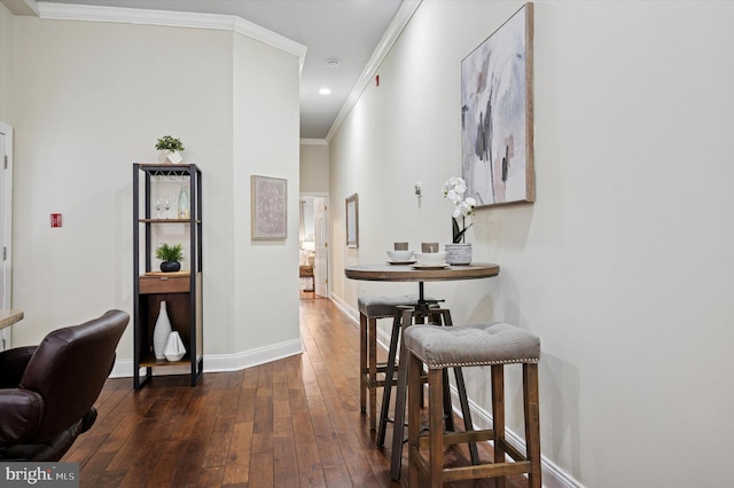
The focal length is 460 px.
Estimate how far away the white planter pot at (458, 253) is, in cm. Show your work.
Edges: (445, 251), (472, 251)
True size ≈ 13.9 cm
Size in the image = 472 − 445 = 27 px
Distance = focal length × true size / size in the image = 460 × 13.9 / 27 = 236.8 cm
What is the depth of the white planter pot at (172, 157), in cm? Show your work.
Edges: (158, 156), (182, 157)
True size ≈ 20.1 cm
Size in the image = √((182 − 158)² + (157 − 156)²) = 24 px
Distance = focal length × true size / size in the image = 460 × 20.1 / 24 = 385.2 cm
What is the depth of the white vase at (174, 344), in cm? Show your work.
Edges: (174, 331), (174, 361)
True size ≈ 24.5 cm
Size in the image = 361 − 331 = 30 px
Distance = focal length × true size / size in the image = 460 × 24.5 / 30 = 375.7 cm
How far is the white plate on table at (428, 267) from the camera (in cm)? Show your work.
Edges: (412, 266), (447, 267)
True size ≈ 16.5 cm
Size in the image = √((447 − 412)² + (267 − 266)²) = 35 px
Distance = focal length × true size / size in the image = 460 × 16.5 / 35 = 216.9 cm
